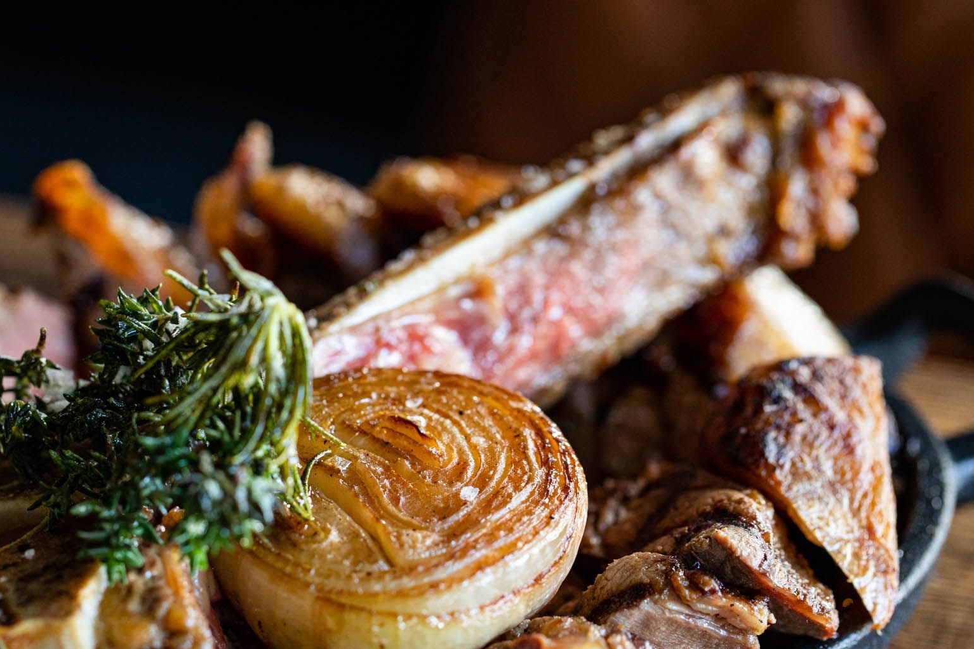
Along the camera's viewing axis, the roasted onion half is 31.7 cm out.
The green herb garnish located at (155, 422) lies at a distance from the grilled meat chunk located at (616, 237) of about 17.6 cm.
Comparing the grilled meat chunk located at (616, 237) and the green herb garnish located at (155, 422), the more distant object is the grilled meat chunk.
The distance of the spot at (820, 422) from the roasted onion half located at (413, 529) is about 10.5 cm.
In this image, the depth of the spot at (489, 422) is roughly 33.9 cm.
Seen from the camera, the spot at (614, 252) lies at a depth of 44.0 cm.
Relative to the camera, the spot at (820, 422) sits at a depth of 37.5 cm.
